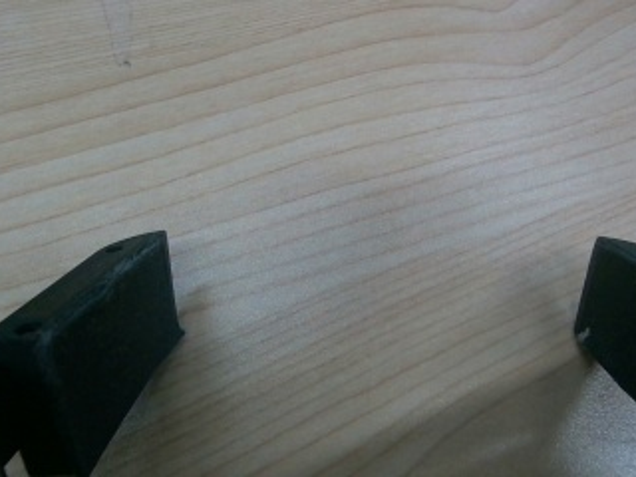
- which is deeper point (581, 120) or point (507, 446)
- Point (581, 120) sits farther back.
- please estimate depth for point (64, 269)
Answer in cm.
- I'd estimate 10.6 centimeters.
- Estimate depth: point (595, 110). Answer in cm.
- Depth: 12.2 centimeters.
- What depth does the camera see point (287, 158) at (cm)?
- Approximately 11.8 centimeters.
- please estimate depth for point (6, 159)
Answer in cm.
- The depth is 12.1 centimeters.
